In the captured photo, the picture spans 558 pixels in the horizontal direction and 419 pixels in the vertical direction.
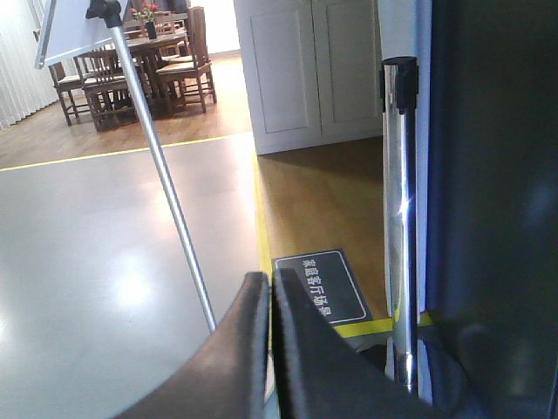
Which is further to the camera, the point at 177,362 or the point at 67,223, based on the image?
the point at 67,223

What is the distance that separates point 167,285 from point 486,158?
1.285 meters

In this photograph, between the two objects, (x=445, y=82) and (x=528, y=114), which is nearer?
(x=528, y=114)

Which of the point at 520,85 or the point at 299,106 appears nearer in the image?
the point at 520,85

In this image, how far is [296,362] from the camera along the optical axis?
2.87 inches

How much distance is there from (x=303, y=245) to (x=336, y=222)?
237mm

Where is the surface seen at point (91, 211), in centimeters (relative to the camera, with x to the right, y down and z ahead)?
(-102.3, 12.7, 253.5)

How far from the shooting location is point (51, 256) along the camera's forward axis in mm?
2109

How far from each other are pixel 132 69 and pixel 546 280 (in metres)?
0.858

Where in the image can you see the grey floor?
(105, 261)

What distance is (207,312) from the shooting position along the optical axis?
43.89 inches

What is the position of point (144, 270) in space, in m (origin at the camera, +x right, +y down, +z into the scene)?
(-0.527, 0.347, 1.861)

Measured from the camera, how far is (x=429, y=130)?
41.14 inches

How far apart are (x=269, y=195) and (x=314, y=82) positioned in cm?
91.8

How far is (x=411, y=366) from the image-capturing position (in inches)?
42.45

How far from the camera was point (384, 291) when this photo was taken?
1514 millimetres

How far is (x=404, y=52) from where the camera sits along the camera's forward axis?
3.281ft

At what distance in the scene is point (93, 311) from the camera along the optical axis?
1.649 m
